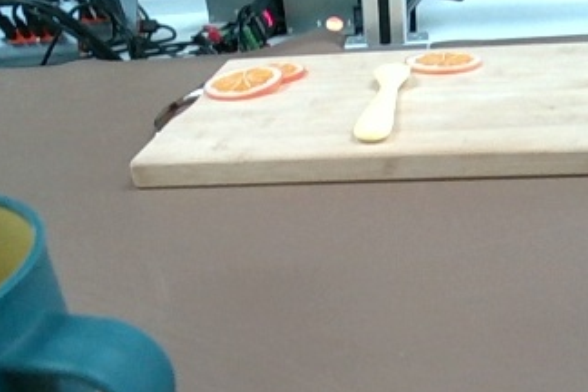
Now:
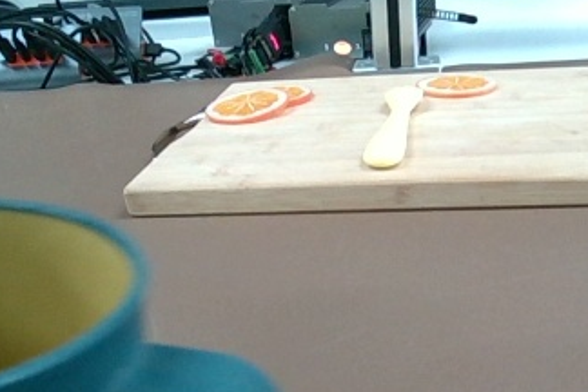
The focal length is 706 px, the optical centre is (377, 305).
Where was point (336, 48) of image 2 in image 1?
[328, 24]
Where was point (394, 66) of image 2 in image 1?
[384, 42]
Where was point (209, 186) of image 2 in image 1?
[210, 159]
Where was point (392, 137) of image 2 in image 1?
[381, 112]
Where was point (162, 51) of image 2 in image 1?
[158, 27]
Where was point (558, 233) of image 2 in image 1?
[533, 201]
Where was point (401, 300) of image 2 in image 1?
[388, 262]
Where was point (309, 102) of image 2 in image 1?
[302, 78]
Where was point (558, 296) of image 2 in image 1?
[529, 258]
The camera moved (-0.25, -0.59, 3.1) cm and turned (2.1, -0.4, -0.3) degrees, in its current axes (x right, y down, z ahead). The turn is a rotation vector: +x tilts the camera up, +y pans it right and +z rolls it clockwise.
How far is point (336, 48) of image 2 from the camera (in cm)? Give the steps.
In image 1: (328, 24)
Lens distortion: small
Corrected for the turn = (328, 24) rotated by (-2.1, 0.4, 0.3) degrees = (335, 53)
Shift in y = 53 - 48 = 5 px, too small to triangulate
Depth ≈ 72.3 cm
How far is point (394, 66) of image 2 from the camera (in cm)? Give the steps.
In image 1: (384, 42)
Lens distortion: small
Corrected for the turn = (384, 42) rotated by (-2.1, 0.4, 0.3) degrees = (390, 71)
Shift in y = 71 - 66 = 5 px, too small to triangulate
Depth ≈ 63.0 cm
